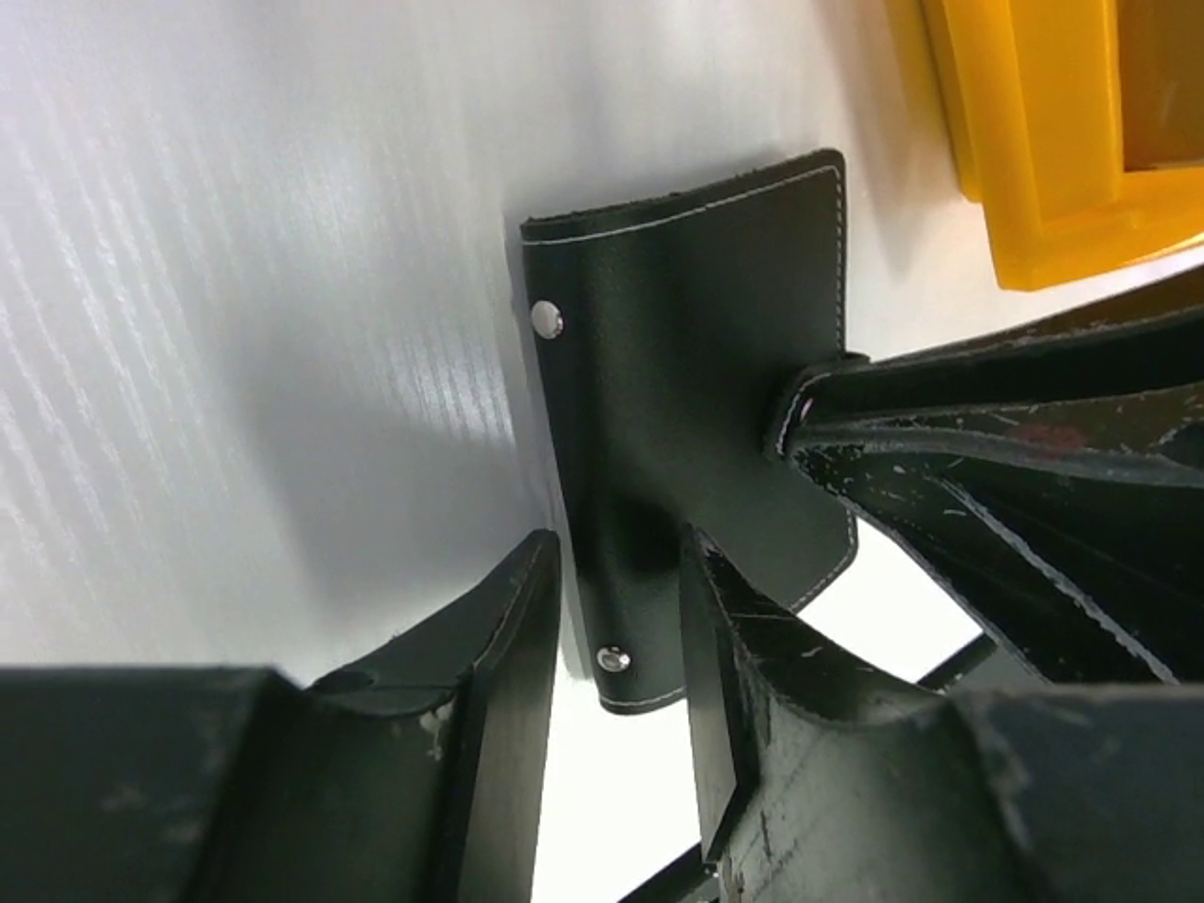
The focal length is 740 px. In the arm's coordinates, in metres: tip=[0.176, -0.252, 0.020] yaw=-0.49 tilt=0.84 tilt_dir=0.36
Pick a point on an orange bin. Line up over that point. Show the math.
Orange bin: pixel (1073, 95)
Spot straight below the gripper: (616, 547)
Offset right in the image ≈ 0.094 m
Offset up in the image ≈ 0.089 m
Image right, in the arm's axes = (cos(yaw), sin(yaw)) = (cos(-0.49), sin(-0.49)) = (0.882, -0.471)
Image up, in the arm's axes = (-sin(yaw), cos(yaw)) = (0.471, 0.882)
Move = offset right × image right + offset up × image up = 0.094 × (0.882, -0.471) + 0.089 × (0.471, 0.882) = (0.125, 0.034) m
New position = tip + move = (0.176, -0.252) + (0.125, 0.034) = (0.301, -0.218) m
Distance to move = √(0.125² + 0.034²) = 0.130 m
Lined up before the move (within 0.02 m)? 0.130 ≥ 0.02, so no
